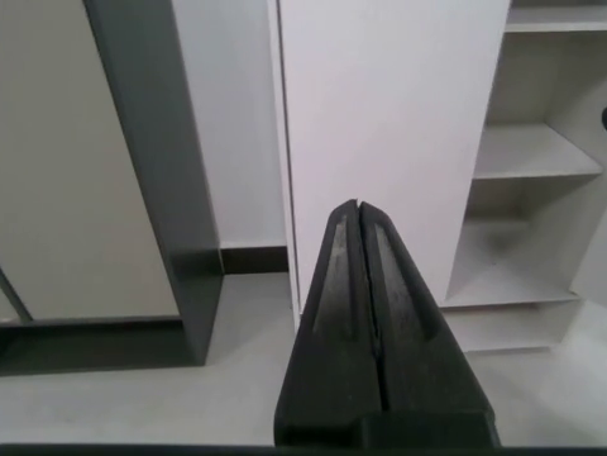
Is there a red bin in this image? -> Nope
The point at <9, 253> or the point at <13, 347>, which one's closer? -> The point at <9, 253>
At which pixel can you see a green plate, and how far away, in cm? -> No green plate in view
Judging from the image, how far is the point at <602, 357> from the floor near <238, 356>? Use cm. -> Around 78.9 cm
